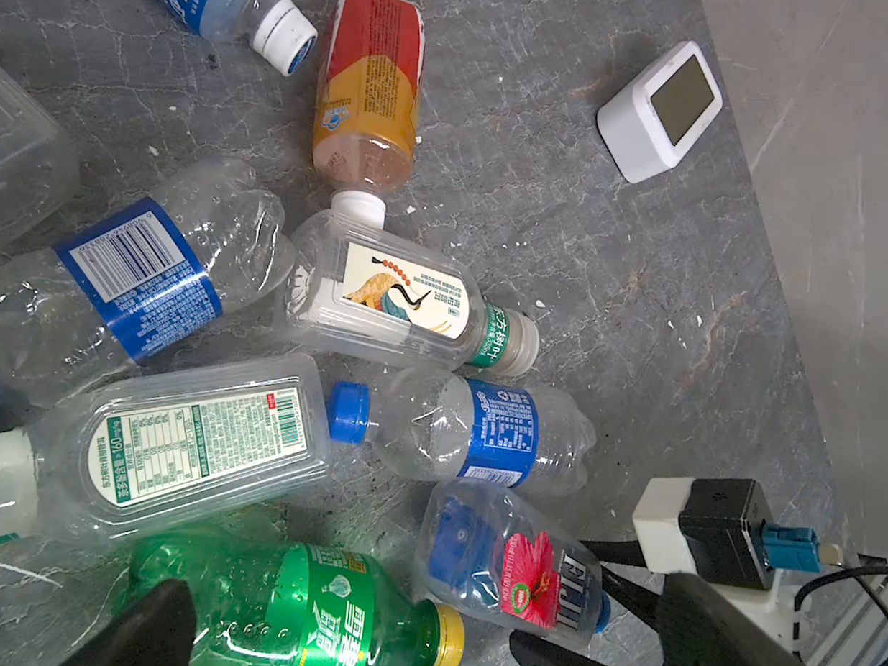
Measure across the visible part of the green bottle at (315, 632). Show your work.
Actual size ~ 15.5 cm
Opposite edges: (122, 596), (459, 660)
Apparent size = sqrt((459 - 122)**2 + (660 - 596)**2) = 343 px
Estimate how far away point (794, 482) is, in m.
0.51
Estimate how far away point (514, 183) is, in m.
0.38
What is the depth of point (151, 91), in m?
0.26
